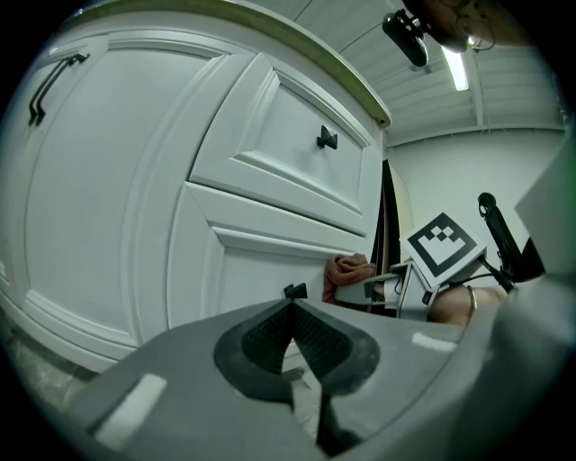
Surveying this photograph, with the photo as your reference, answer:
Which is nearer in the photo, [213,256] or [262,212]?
[213,256]

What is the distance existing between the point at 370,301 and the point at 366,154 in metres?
0.274

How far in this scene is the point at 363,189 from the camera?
0.236 metres

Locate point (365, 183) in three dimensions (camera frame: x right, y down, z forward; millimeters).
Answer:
(154, -95, 240)

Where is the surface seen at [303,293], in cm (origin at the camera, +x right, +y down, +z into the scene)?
(2.0, 8.1, 16.8)

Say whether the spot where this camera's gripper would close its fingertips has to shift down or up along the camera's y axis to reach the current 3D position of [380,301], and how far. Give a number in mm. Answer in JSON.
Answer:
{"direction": "down", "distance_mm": 28}

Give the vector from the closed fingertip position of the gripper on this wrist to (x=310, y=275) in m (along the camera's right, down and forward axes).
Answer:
(0.023, 0.010, 0.079)

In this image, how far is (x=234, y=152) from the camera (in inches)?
4.68

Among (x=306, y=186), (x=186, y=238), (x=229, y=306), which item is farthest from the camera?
(x=306, y=186)

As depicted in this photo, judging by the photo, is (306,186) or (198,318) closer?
(198,318)

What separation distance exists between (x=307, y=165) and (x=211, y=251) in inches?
6.11

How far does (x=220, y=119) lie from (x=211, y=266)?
0.489ft

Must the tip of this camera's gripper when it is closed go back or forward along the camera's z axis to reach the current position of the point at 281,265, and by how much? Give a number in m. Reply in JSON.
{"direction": "forward", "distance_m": 0.053}

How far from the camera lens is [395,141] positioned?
6.569 ft

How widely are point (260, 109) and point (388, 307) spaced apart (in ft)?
0.886

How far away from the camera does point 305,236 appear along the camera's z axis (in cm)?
17.0

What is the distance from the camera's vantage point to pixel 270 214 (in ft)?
0.468

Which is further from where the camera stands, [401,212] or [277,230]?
[401,212]

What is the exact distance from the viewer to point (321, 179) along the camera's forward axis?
7.24 inches

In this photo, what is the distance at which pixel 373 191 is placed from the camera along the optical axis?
25.7 centimetres

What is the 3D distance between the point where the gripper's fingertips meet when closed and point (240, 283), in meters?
0.067

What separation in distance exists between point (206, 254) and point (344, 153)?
0.250 m

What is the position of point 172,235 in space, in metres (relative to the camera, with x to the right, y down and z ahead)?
(-0.102, 0.004, 0.098)

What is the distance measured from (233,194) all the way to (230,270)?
3.07 inches

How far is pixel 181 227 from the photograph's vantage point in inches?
3.95

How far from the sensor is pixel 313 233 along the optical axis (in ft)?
0.577

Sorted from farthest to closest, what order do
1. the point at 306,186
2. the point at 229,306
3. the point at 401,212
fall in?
the point at 401,212, the point at 306,186, the point at 229,306
